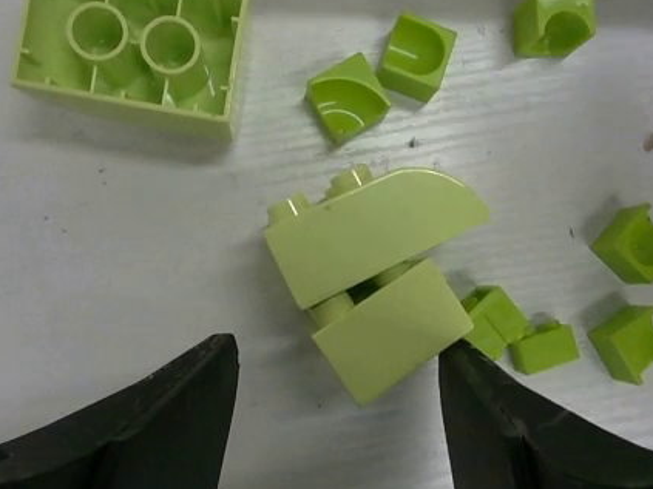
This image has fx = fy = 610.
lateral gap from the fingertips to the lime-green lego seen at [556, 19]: 55 millimeters to the right
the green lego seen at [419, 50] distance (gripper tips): 79 millimeters
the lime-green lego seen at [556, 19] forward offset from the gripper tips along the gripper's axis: 70 millimeters
